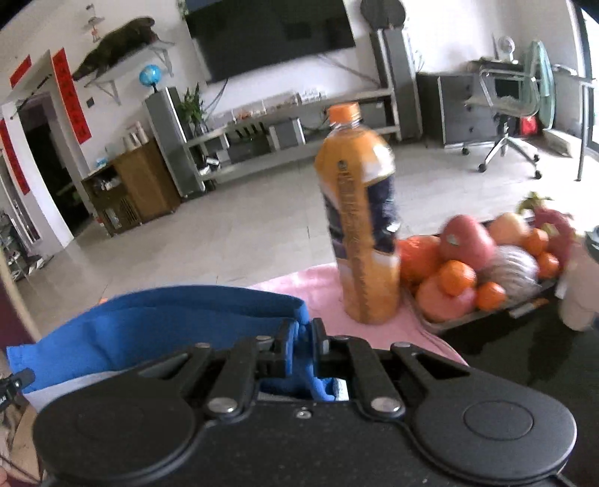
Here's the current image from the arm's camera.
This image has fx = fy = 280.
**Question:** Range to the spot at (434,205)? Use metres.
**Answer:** About 1.28m

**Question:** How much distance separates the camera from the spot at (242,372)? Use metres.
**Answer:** About 0.07m

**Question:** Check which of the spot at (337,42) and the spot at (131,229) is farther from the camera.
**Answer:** The spot at (131,229)

